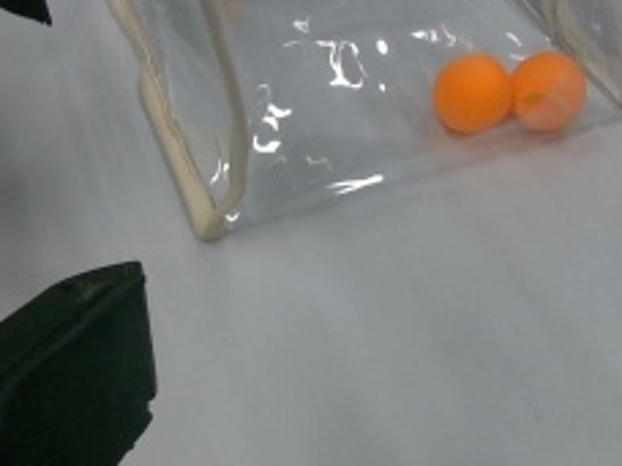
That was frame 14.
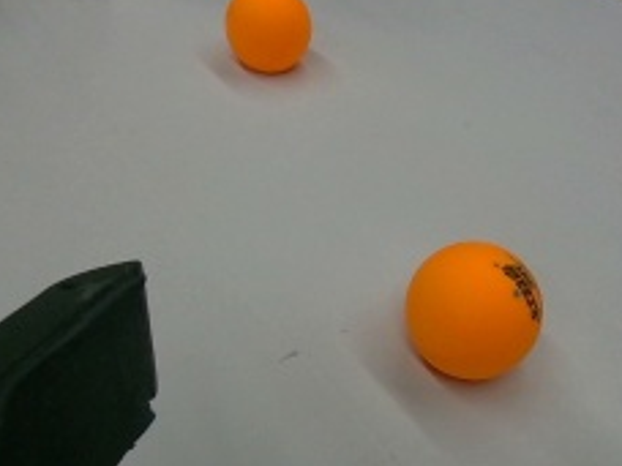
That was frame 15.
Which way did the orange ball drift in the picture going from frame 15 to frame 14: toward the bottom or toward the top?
toward the top
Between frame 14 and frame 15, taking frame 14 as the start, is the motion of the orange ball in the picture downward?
yes
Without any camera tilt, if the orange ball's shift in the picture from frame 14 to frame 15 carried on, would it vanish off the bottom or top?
bottom
